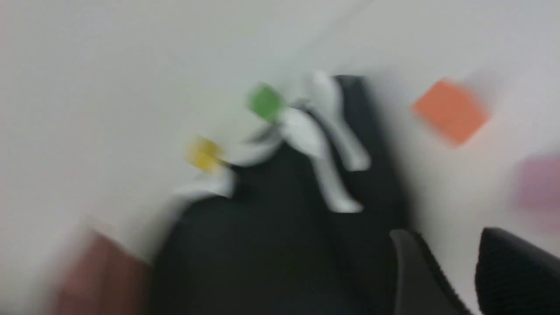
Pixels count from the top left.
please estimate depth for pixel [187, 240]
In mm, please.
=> Approximately 556 mm.
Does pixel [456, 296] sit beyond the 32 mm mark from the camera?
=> Yes.
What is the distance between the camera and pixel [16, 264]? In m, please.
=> Approximately 0.930 m.
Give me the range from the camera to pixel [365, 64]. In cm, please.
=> Approximately 44.6 cm.
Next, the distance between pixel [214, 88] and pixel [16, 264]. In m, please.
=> Approximately 0.688 m.
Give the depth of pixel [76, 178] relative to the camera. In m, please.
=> Approximately 0.759 m.
